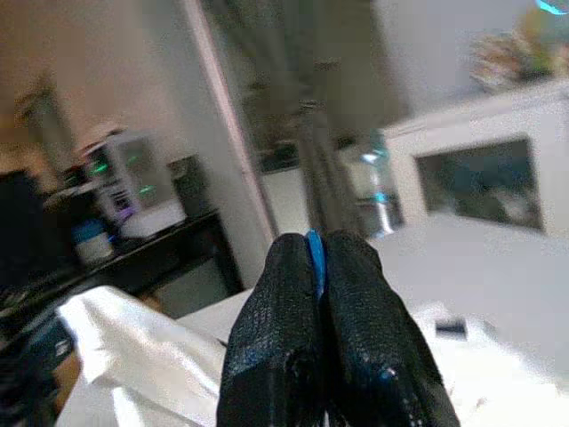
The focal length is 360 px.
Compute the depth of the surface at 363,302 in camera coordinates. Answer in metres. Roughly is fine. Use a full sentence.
From the lens, the surface at 363,302 is about 0.07 m away.
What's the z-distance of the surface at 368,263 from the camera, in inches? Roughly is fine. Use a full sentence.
In this image, the depth of the surface at 368,263 is roughly 3 in.
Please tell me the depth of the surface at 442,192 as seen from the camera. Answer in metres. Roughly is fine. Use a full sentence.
Looking through the camera, the surface at 442,192 is about 0.91 m away.
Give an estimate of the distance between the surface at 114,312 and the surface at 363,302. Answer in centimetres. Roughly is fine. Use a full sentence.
As the crow flies, the surface at 114,312 to the surface at 363,302 is 23 cm.
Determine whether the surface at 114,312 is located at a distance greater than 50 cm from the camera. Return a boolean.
False
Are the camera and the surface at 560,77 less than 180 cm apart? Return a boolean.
True
